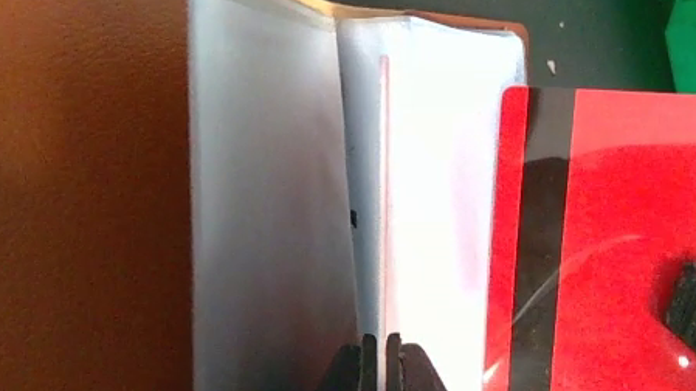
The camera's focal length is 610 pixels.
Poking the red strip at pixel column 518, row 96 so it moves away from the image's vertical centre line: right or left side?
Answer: Left
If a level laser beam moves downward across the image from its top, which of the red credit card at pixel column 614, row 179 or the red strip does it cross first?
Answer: The red strip
